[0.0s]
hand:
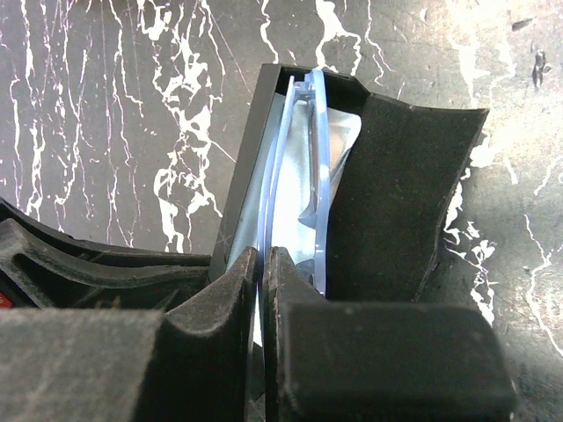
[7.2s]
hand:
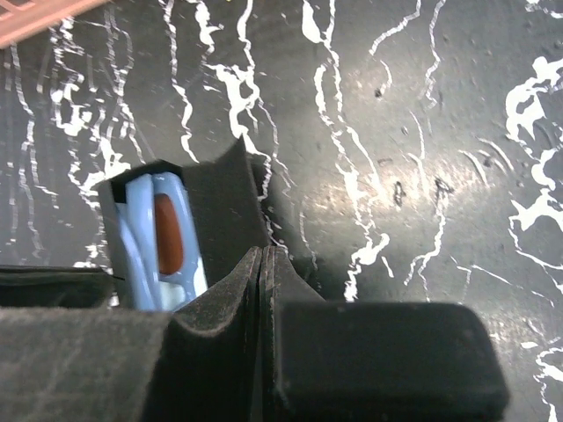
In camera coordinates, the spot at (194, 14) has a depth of 229 millimeters.
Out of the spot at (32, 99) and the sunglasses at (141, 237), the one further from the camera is the spot at (32, 99).
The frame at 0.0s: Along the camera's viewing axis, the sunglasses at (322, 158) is 140 millimeters out.
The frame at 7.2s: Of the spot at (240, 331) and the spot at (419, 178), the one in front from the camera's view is the spot at (240, 331).
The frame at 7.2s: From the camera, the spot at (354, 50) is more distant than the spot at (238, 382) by 124 millimeters.
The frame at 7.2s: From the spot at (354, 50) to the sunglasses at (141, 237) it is 161 millimeters.
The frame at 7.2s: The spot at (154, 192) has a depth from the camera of 204 millimeters.
